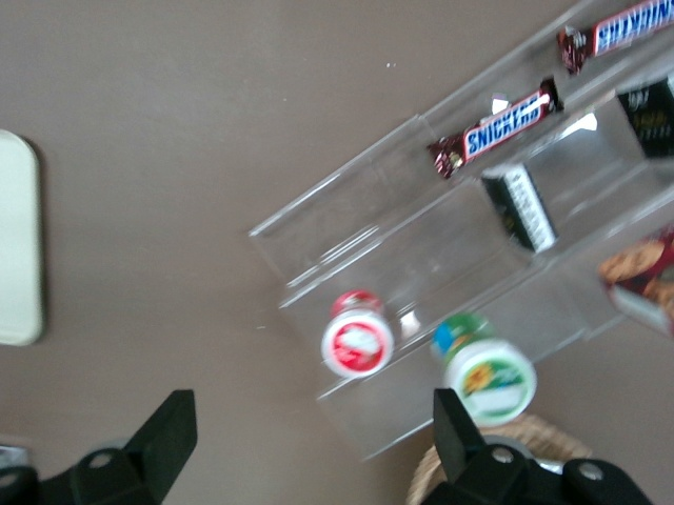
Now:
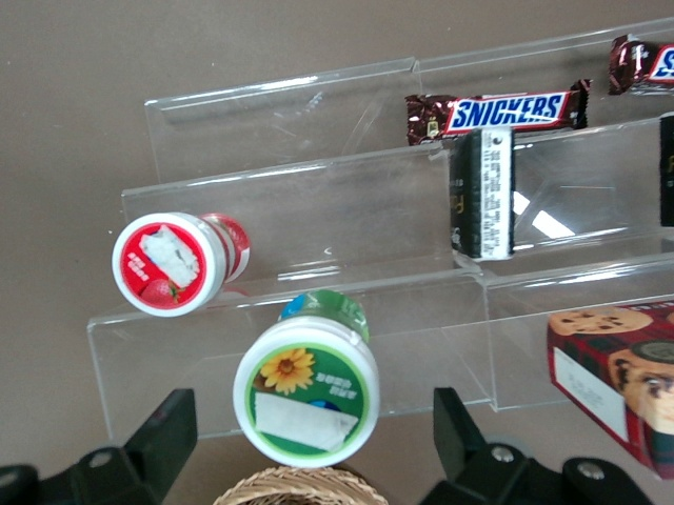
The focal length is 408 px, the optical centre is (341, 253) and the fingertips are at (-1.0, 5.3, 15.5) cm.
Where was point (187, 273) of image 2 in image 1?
[374, 344]
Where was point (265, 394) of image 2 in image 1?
[474, 393]
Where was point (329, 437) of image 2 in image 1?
[514, 399]
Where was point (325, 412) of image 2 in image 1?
[507, 388]
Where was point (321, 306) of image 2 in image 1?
[462, 331]
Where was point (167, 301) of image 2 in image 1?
[370, 364]
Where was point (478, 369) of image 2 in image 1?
[568, 315]
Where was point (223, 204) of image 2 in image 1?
[348, 283]
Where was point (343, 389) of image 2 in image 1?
[512, 373]
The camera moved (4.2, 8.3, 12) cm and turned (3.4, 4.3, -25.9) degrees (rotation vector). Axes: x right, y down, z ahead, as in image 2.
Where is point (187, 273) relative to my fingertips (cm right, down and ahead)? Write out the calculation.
Same point in image 1: (374, 344)
Lens distortion: small
With the camera's turn undone = (374, 344) rotated by (-3.4, -4.3, 25.9) degrees = (295, 368)
Shift in x = 295 - 187 = 108 px
Pixels from centre = 295 - 341 = -46 px
Depth = (focal length * move right - pixels from centre * move ahead) / shift = (408 * 4.2 - (-46) * 12) / 108 = (1713.6 - (-552)) / 108 = 2265.6 / 108 = 21.0 cm
Right of the camera = (x - centre x) * depth / focal length = (187 - 341) * 21.0 / 408 = -7.9 cm
Down from the camera = (y - centre y) * depth / focal length = (273 - 253) * 21.0 / 408 = 1.0 cm
Offset = (right, down, depth) - fingertips = (-7.9, 1.0, 21.0) - (-1.0, 5.3, 15.5) = (-6.9, -4.3, 5.5) cm
Between the fingers? no
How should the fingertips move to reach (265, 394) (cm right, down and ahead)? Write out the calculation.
Same point in image 1: (474, 393)
Lens distortion: small
With the camera's turn undone = (474, 393) rotated by (-3.4, -4.3, 25.9) degrees = (365, 456)
Shift in x = 365 - 265 = 100 px
Pixels from centre = 365 - 341 = 24 px
Depth = (focal length * move right - pixels from centre * move ahead) / shift = (408 * 4.2 - 24 * 12) / 100 = (1713.6 - 288) / 100 = 1425.6 / 100 = 14.3 cm
Right of the camera = (x - centre x) * depth / focal length = (265 - 341) * 14.3 / 408 = -2.7 cm
Down from the camera = (y - centre y) * depth / focal length = (394 - 253) * 14.3 / 408 = 4.9 cm
Offset = (right, down, depth) - fingertips = (-2.7, 4.9, 14.3) - (-1.0, 5.3, 15.5) = (-1.7, -0.4, -1.2) cm
Between the fingers? yes
